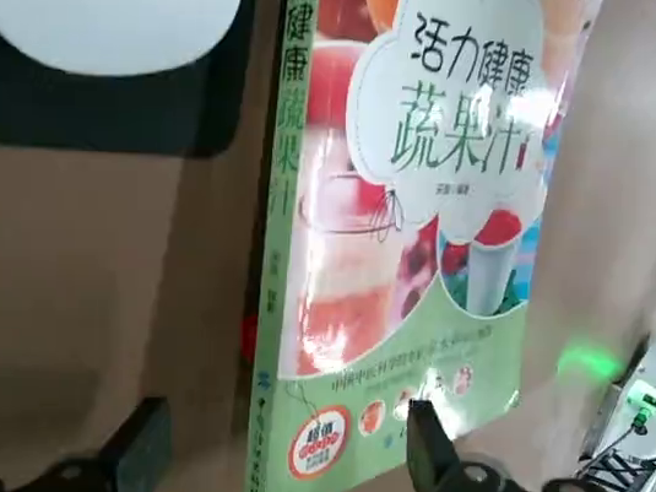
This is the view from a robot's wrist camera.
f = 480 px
Query: Using depth, how far is the spot at column 113, row 131 from the book seen at column 412, row 215? I need it in m.
Result: 0.109
Query: Using depth, how far is the spot at column 308, row 199 from the spot at column 289, row 104? I need it in m.
Result: 0.028
Query: Using depth, how far is the spot at column 163, row 296 from the spot at column 14, row 308? I need it in m.
Result: 0.040
Query: Using depth, how far is the spot at column 413, row 133 from the spot at column 554, row 146? I need it in m.
Result: 0.115
